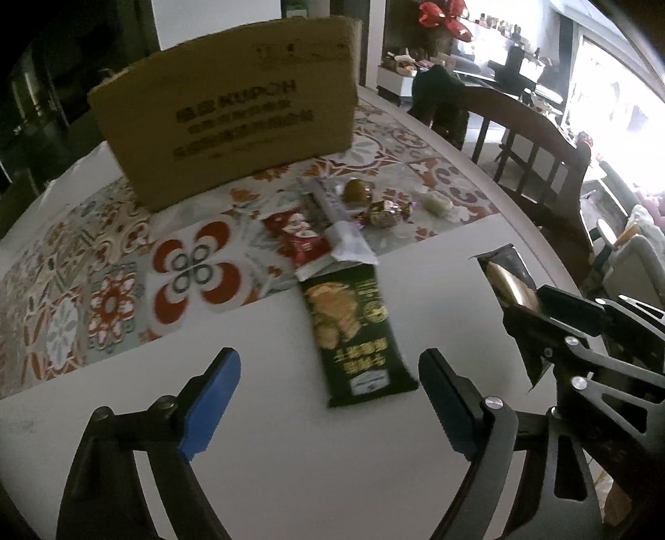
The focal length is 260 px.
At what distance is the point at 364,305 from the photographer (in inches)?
6.04

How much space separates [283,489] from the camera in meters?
0.108

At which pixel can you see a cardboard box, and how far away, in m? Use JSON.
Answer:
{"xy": [226, 121], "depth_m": 0.171}

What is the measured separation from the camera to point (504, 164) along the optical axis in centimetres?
37.2

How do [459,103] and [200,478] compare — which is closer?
[200,478]

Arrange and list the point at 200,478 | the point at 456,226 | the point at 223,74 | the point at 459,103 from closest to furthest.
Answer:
the point at 200,478, the point at 223,74, the point at 456,226, the point at 459,103

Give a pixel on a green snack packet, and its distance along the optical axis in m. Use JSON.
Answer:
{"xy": [355, 328], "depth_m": 0.144}

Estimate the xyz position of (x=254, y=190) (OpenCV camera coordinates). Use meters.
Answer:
(-0.070, -0.087, 0.223)

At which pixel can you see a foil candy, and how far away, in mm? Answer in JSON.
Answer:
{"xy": [385, 214], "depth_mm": 183}

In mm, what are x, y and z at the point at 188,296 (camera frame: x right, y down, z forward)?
(-104, 10, 168)

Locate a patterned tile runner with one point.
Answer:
(103, 291)

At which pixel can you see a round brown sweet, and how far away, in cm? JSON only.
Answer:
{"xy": [357, 191], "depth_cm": 20.3}

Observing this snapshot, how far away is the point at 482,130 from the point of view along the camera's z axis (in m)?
0.351

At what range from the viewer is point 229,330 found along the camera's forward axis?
15.6 cm

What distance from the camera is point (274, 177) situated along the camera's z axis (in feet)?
0.764

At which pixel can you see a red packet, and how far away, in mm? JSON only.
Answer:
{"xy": [296, 239], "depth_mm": 169}

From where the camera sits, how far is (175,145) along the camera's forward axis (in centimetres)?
16.7

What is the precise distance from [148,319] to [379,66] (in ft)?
8.506

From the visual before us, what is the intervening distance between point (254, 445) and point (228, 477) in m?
0.029

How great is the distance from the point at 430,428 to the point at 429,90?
482 millimetres

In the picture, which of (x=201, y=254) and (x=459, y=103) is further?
(x=459, y=103)

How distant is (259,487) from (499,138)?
2.927 m

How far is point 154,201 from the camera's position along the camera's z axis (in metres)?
0.201
